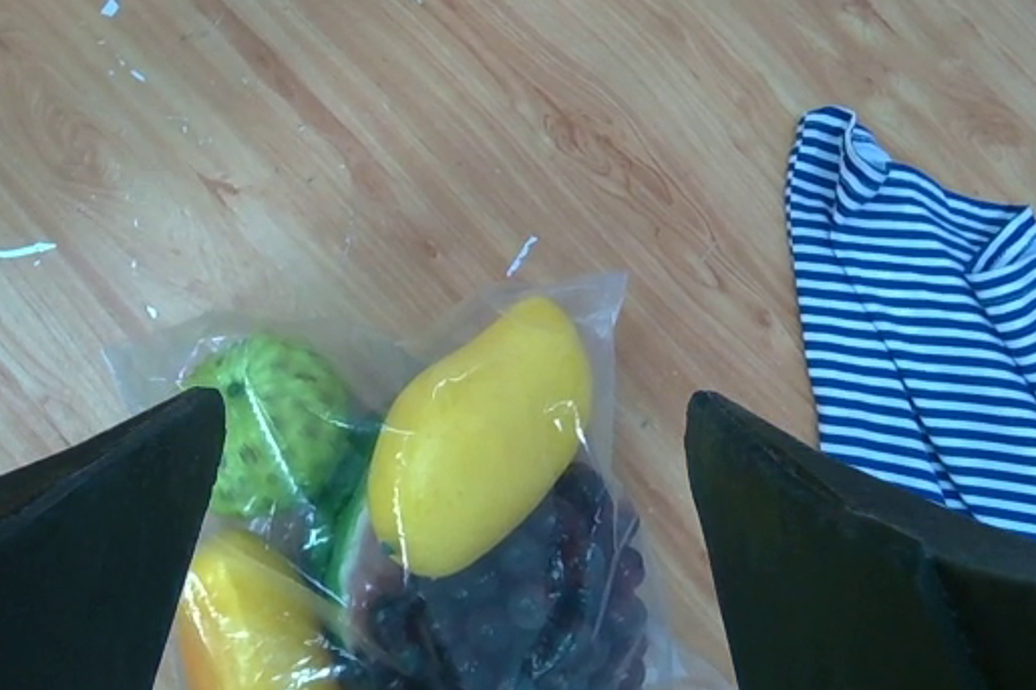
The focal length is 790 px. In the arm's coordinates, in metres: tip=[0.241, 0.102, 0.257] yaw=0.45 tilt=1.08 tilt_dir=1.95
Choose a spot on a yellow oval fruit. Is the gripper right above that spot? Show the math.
Yellow oval fruit: at (483, 429)
Spot straight below the gripper: (412, 439)
Error right in the image ~ 0.025 m
Error up in the image ~ 0.004 m
Image right, in the arm's axes = (cos(yaw), sin(yaw)) = (cos(0.45), sin(0.45)) = (0.900, 0.435)
Image up, in the arm's axes = (-sin(yaw), cos(yaw)) = (-0.435, 0.900)
Move = error right * image right + error up * image up = 0.025 * (0.900, 0.435) + 0.004 * (-0.435, 0.900) = (0.021, 0.014) m
Target = tip + move = (0.241, 0.102) + (0.021, 0.014) = (0.262, 0.116) m
Length of the move = sqrt(0.021**2 + 0.014**2) = 0.025 m
Lined up (within 0.02 m)? 0.025 >= 0.02, so no
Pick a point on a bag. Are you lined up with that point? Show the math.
Bag: at (443, 624)
Spot straight below the gripper: (412, 439)
Error right in the image ~ 0.013 m
Error up in the image ~ -0.066 m
Image right, in the arm's axes = (cos(yaw), sin(yaw)) = (cos(0.45), sin(0.45)) = (0.900, 0.435)
Image up, in the arm's axes = (-sin(yaw), cos(yaw)) = (-0.435, 0.900)
Move = error right * image right + error up * image up = 0.013 * (0.900, 0.435) + (-0.066) * (-0.435, 0.900) = (0.040, -0.054) m
Target = tip + move = (0.241, 0.102) + (0.040, -0.054) = (0.281, 0.048) m
Length of the move = sqrt(0.040**2 + (-0.054)**2) = 0.067 m
Lined up (within 0.02 m)? 0.067 >= 0.02, so no
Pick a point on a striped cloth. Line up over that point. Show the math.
Striped cloth: at (958, 385)
Spot straight below the gripper: (412, 439)
Error right in the image ~ 0.286 m
Error up in the image ~ 0.033 m
Image right, in the arm's axes = (cos(yaw), sin(yaw)) = (cos(0.45), sin(0.45)) = (0.900, 0.435)
Image up, in the arm's axes = (-sin(yaw), cos(yaw)) = (-0.435, 0.900)
Move = error right * image right + error up * image up = 0.286 * (0.900, 0.435) + 0.033 * (-0.435, 0.900) = (0.243, 0.154) m
Target = tip + move = (0.241, 0.102) + (0.243, 0.154) = (0.484, 0.256) m
Length of the move = sqrt(0.243**2 + 0.154**2) = 0.288 m
Lined up already (within 0.02 m)? 0.288 >= 0.02, so no
